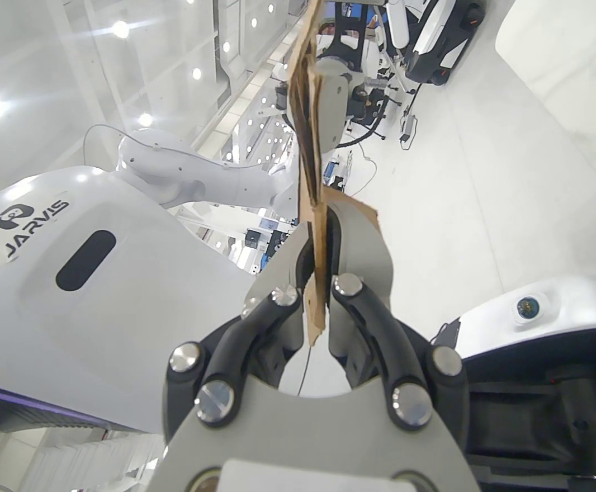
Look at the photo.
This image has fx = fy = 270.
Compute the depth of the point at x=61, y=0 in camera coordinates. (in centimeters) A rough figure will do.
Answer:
about 270 cm
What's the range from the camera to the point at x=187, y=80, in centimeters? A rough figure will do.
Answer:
about 498 cm
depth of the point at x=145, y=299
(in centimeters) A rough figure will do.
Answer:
about 29 cm
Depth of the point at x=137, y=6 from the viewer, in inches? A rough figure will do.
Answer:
about 141 in
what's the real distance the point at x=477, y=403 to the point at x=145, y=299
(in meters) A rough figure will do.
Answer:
about 0.70 m
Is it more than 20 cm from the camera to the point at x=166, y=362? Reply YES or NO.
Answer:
YES
